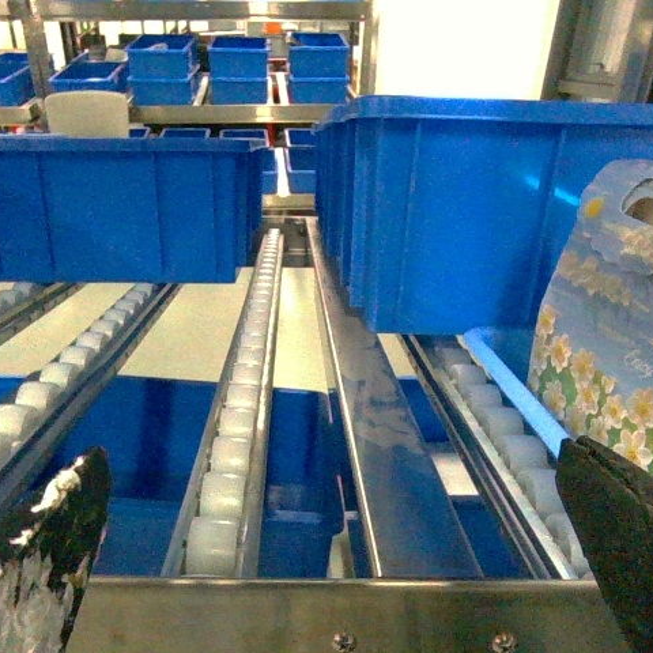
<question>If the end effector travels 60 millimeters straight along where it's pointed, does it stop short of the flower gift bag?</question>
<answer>yep</answer>
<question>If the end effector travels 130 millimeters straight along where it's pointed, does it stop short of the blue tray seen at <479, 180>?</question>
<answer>yep</answer>
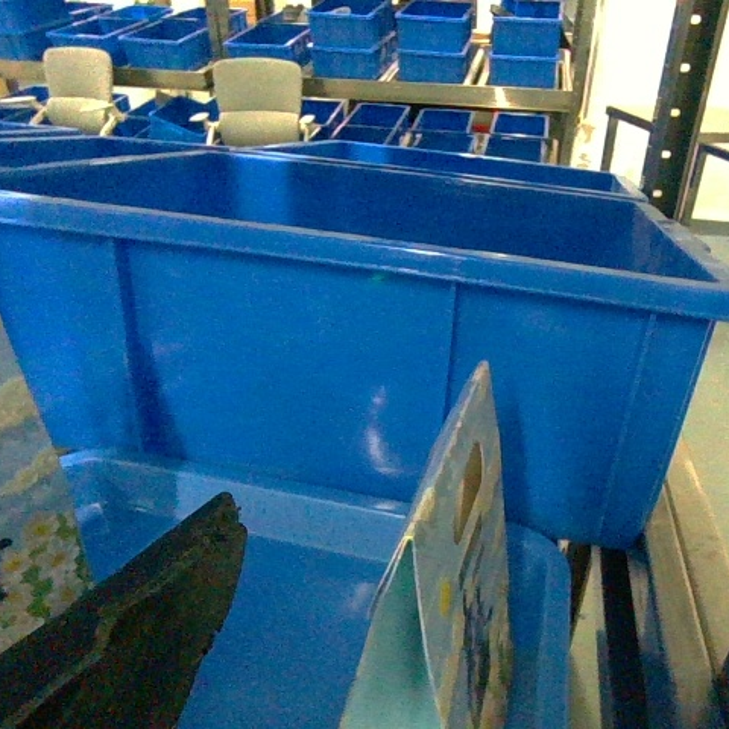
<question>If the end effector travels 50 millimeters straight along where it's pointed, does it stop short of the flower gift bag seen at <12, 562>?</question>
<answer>yep</answer>
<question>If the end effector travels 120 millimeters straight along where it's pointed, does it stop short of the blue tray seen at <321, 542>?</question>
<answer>yep</answer>
